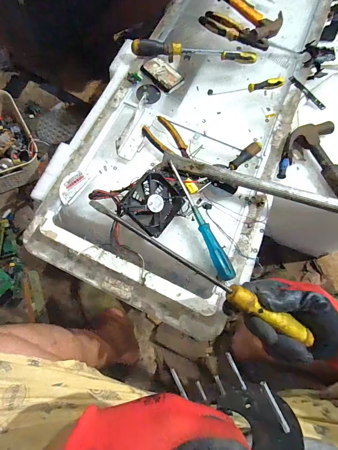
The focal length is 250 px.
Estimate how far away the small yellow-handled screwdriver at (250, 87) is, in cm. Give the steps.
Opposite edges: (208, 95), (284, 81)
Real size across the line of sight ≈ 18.3 cm
Apparent size = √((284 − 208)² + (95 − 81)²) = 77 px
Distance from the camera = focal length × real size ÷ apparent size = 250 × 18.3 ÷ 77 = 59.4 cm
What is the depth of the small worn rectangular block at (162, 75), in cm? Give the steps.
Opposite edges: (146, 60), (176, 87)
Real size across the line of sight ≈ 9.6 cm
Apparent size = √((176 − 146)² + (87 − 60)²) = 40 px
Distance from the camera = focal length × real size ÷ apparent size = 250 × 9.6 ÷ 40 = 60.0 cm
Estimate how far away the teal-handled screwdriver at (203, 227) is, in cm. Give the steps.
Opposite edges: (171, 161), (222, 280)
Real size across the line of sight ≈ 24.4 cm
Apparent size = √((222 − 171)² + (280 − 161)²) = 129 px
Distance from the camera = focal length × real size ÷ apparent size = 250 × 24.4 ÷ 129 = 47.3 cm
